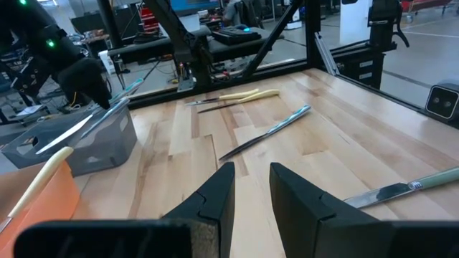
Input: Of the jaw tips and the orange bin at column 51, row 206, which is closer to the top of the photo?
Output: The jaw tips are nearer the top of the photo than the orange bin at column 51, row 206.
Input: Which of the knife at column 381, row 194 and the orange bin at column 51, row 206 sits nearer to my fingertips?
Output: The closer one is the knife.
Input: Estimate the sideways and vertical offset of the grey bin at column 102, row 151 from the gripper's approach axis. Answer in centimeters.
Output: The sideways and vertical offset from the gripper's axis to the grey bin at column 102, row 151 is 24.3 centimeters left and 12.1 centimeters down.
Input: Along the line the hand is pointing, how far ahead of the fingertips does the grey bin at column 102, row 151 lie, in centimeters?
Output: Something like 28.1 centimeters.
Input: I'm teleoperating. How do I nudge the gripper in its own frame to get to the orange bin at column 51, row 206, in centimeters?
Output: Shift 23.9 centimeters left, 13.5 centimeters down and 14.5 centimeters forward.
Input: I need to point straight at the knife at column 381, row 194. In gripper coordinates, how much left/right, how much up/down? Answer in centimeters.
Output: To line the gripper up with the knife at column 381, row 194 in its own frame, it should move 16.3 centimeters right and 10.4 centimeters down.
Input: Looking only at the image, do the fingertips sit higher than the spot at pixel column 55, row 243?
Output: Yes.
